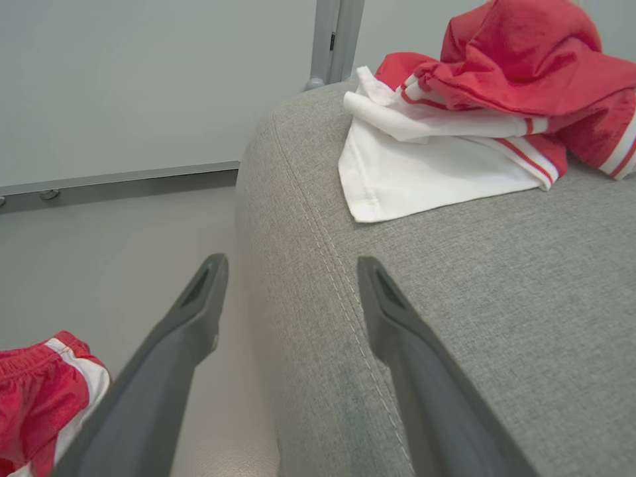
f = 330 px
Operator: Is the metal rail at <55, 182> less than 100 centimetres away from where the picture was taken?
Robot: Yes
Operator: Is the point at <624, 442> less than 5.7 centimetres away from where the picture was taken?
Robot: No
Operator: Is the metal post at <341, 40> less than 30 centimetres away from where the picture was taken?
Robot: No
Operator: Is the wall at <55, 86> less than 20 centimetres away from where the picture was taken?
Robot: No
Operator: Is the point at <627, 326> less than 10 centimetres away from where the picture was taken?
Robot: No
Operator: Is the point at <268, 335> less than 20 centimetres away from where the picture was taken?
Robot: No
